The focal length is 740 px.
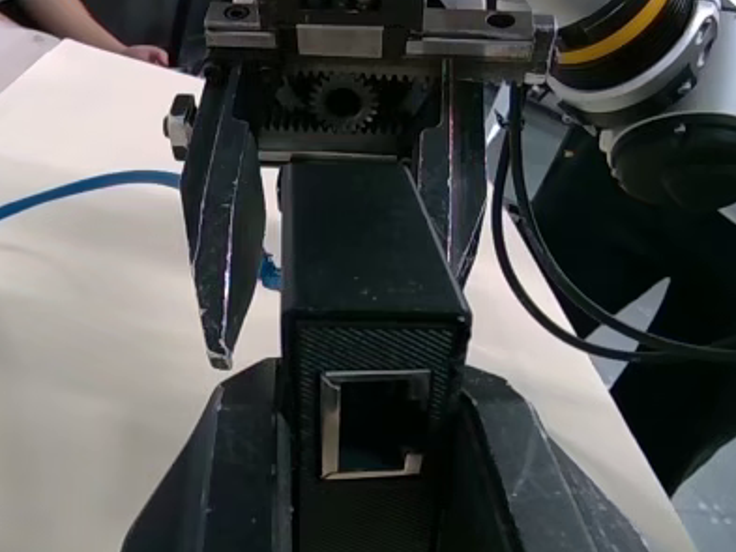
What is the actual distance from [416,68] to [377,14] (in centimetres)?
1.6

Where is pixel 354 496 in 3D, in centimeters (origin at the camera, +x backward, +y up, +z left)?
(-8.1, -2.5, 0.1)

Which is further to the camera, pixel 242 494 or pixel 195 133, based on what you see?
pixel 195 133

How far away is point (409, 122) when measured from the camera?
17.8cm

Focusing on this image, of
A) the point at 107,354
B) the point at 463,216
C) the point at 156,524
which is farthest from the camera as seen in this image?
the point at 107,354

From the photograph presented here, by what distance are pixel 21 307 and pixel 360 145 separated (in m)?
0.197

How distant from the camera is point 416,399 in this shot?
0.257 ft

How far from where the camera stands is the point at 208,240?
0.455 ft

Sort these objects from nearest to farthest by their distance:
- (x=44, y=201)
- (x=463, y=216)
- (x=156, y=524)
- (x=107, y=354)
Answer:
(x=156, y=524) → (x=463, y=216) → (x=107, y=354) → (x=44, y=201)

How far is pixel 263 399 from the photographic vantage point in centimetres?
8.1

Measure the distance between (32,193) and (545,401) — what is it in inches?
11.52

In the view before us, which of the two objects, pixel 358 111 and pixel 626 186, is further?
pixel 626 186

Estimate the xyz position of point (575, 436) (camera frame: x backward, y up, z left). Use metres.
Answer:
(-0.361, -0.078, -0.099)

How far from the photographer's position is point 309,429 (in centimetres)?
7.8

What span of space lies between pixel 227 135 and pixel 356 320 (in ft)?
0.296

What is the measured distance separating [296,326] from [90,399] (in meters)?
0.221

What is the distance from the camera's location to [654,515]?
328 millimetres

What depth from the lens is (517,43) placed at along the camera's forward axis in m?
0.162

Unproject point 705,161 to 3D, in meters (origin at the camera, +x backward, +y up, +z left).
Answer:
(-0.311, 0.044, -0.132)

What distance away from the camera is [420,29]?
158 millimetres

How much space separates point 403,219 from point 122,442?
0.643 feet

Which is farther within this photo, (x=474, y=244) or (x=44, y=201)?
(x=44, y=201)

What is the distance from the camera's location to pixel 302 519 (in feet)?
0.266
